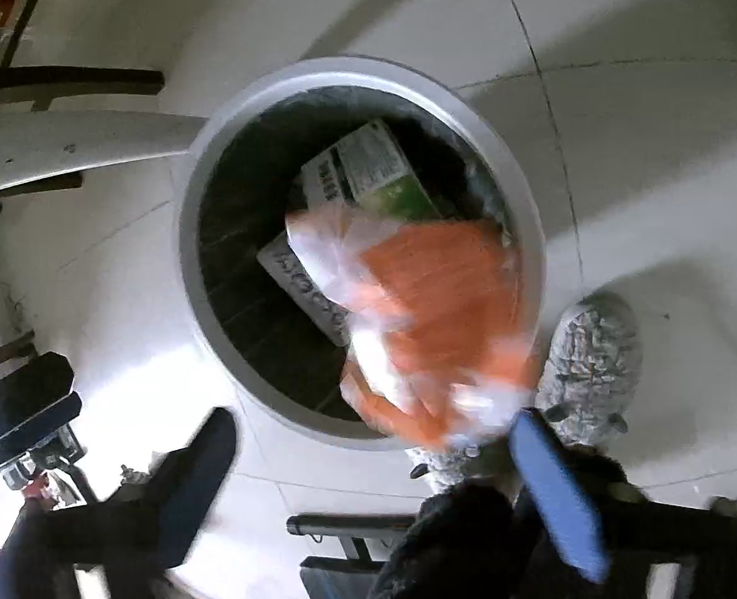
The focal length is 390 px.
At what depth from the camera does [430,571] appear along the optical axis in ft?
1.070

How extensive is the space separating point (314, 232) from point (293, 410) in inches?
5.38

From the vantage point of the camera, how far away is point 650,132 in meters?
0.306

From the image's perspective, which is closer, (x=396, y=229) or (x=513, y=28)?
(x=396, y=229)

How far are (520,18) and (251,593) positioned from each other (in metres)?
1.650

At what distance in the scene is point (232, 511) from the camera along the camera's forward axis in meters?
0.832

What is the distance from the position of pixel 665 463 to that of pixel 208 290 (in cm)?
61.5

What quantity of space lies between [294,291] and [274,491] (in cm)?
58.9

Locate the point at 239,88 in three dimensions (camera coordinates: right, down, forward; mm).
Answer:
(-186, -301, 473)

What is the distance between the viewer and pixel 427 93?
0.151 metres

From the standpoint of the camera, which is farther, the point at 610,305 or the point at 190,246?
the point at 610,305

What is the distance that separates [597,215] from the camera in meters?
0.361

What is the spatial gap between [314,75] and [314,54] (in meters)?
0.315

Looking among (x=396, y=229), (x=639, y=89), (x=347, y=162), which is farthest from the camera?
(x=639, y=89)

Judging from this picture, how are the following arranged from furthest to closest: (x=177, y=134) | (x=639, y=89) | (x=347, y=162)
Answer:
(x=177, y=134) → (x=639, y=89) → (x=347, y=162)

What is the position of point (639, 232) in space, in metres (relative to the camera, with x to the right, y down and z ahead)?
(0.298, -0.075, 0.346)

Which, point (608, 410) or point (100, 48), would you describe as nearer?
point (608, 410)

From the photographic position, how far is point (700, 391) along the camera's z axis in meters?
0.356

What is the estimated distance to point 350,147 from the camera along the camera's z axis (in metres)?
0.241

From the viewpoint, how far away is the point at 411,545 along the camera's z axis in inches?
14.60

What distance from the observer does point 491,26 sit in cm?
33.5

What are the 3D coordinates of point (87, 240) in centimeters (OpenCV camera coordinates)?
(-66.9, -14.4, 73.6)

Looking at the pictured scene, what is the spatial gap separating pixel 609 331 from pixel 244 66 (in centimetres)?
58.4
